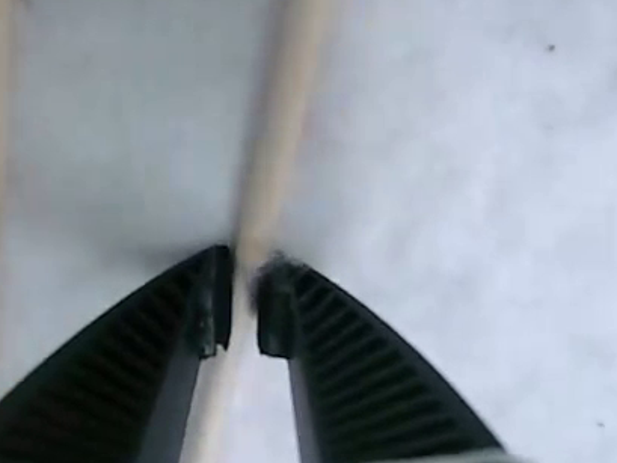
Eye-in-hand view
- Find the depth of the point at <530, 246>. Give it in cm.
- Maybe 12.1 cm.
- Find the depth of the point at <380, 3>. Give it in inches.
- 4.0 in.
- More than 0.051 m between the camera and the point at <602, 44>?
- yes
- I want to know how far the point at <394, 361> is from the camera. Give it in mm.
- That's 100 mm.
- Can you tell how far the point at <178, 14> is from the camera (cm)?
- It's about 10.0 cm away.
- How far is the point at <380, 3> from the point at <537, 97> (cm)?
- Roughly 2.9 cm.
